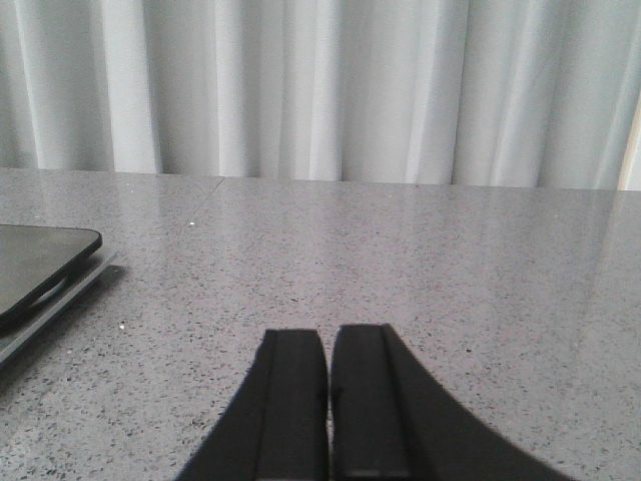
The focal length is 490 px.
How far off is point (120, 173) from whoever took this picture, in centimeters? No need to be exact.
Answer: The camera is 70 cm from point (120, 173).
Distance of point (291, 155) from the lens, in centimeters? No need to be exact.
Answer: Approximately 71 cm.
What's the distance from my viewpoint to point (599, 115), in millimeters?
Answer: It's 675 mm away.
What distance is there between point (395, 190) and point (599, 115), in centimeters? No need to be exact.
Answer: Approximately 30 cm.
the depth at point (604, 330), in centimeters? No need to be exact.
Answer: Depth: 34 cm.
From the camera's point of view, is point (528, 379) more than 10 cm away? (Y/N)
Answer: Y.
